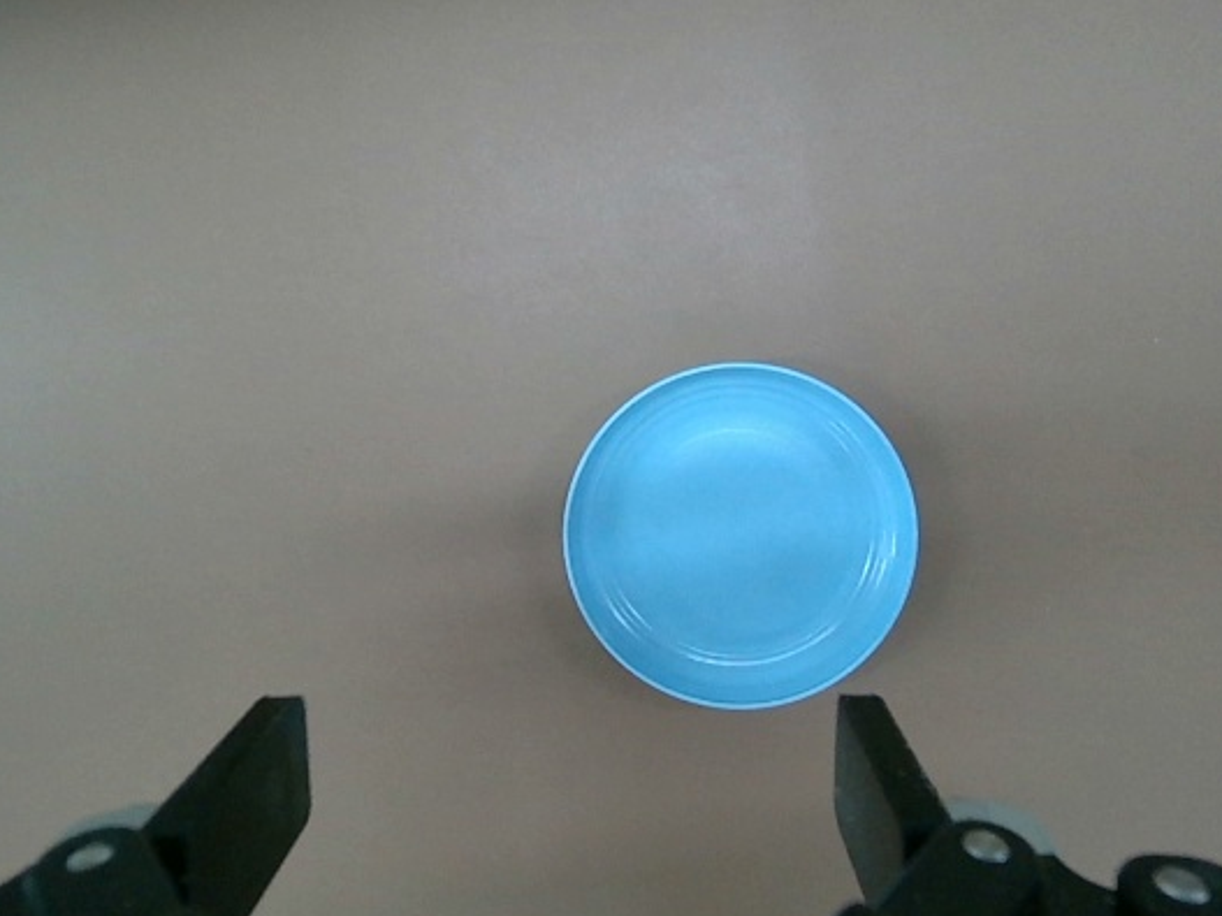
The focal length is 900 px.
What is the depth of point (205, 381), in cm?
53.7
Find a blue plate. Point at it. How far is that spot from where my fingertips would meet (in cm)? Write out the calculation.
Where the fingertips would meet: pixel (574, 716), depth: about 16.4 cm
Blue plate: pixel (740, 527), depth: about 52.0 cm
Ahead = object depth - fingertip depth = 52.0 - 16.4 = 35.6 cm
Right of the fingertips: about 7.4 cm
Down from the fingertips: about 2.5 cm
Straight-line distance = sqrt(ahead^2 + right^2 + down^2) = sqrt(35.6^2 + 7.4^2 + 2.5^2) = 36.4 cm
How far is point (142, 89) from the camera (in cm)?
52.7
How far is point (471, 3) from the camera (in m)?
0.514
